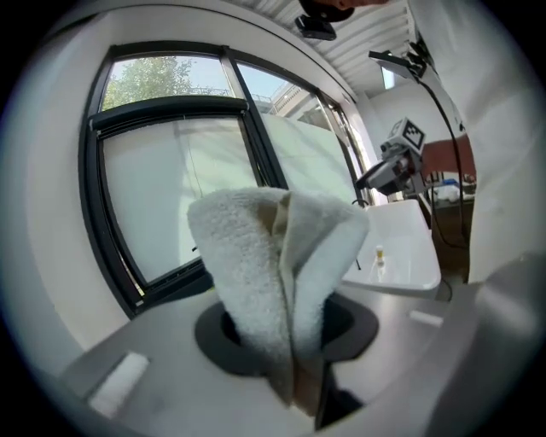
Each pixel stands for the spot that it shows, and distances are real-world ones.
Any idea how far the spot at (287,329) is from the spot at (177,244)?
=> about 62.8 centimeters
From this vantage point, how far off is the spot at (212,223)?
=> about 6.4 centimeters
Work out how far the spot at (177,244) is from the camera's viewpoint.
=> about 49.3 centimeters
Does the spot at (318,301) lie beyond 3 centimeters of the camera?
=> yes
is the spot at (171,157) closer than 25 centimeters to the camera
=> no
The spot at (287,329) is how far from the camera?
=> about 6.3 centimeters
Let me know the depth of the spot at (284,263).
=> about 7.0 centimeters
